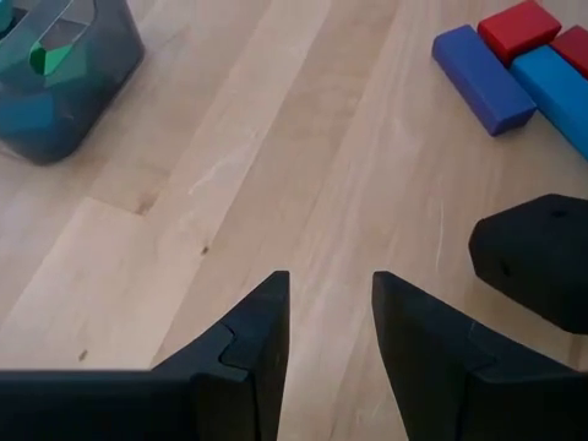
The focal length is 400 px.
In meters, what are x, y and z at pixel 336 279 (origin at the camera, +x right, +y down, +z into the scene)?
(0.022, 0.032, 0.211)

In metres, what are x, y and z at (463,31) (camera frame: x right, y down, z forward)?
(0.109, -0.122, 0.256)

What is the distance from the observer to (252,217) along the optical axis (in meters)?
0.231

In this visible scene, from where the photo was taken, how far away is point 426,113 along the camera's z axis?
0.815 ft

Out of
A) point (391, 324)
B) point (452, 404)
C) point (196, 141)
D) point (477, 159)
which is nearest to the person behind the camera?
point (452, 404)

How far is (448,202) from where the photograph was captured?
0.222 metres

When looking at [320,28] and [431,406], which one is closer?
[431,406]

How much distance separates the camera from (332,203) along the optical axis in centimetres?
22.9

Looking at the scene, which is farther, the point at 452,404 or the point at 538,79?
the point at 538,79

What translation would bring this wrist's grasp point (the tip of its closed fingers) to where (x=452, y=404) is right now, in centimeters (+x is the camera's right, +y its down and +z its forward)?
(1.6, 0.9, -4.6)

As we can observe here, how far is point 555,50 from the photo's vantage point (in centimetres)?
24.3

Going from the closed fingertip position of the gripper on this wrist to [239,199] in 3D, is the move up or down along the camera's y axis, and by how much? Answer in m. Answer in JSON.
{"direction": "up", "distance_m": 0.033}

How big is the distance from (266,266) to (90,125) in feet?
0.534

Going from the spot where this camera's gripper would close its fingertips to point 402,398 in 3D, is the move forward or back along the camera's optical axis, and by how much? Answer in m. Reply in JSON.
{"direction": "back", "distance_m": 0.025}

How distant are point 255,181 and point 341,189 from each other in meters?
0.052

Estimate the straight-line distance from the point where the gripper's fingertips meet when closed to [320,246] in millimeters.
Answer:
110

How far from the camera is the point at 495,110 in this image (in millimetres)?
229

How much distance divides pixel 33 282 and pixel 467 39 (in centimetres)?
30.4

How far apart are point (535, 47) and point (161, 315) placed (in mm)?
273

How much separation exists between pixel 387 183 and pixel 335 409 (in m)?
0.125

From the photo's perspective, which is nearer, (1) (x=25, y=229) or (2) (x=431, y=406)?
(2) (x=431, y=406)

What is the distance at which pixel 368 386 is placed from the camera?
18.8 cm

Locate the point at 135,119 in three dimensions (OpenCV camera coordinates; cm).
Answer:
(-10.9, -6.9, 27.0)

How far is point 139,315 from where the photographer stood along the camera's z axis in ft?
0.699

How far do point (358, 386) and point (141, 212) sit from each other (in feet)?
0.517

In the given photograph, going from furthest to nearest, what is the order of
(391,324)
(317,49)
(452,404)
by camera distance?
(317,49) > (391,324) > (452,404)

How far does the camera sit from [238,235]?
227 millimetres
